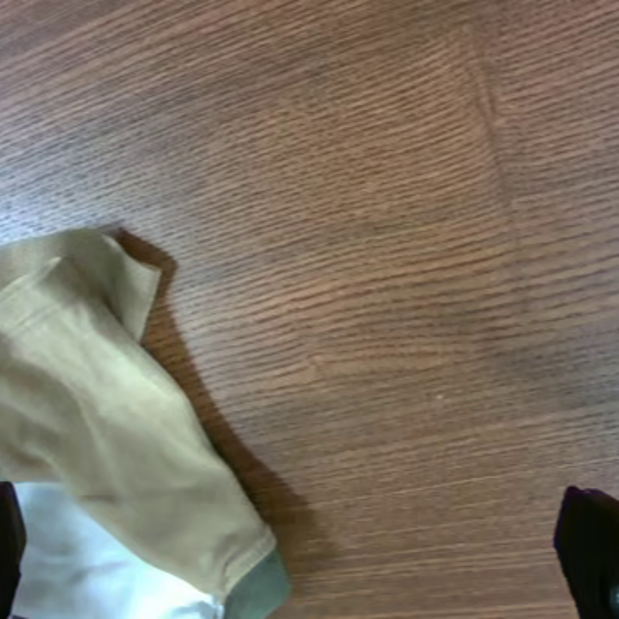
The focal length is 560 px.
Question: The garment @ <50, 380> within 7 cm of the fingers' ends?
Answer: no

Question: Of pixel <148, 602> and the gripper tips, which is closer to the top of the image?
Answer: the gripper tips

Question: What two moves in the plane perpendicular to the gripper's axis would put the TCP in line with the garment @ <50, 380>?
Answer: 9.5 cm left; 4.0 cm down

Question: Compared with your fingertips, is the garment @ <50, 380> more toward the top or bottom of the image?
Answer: top

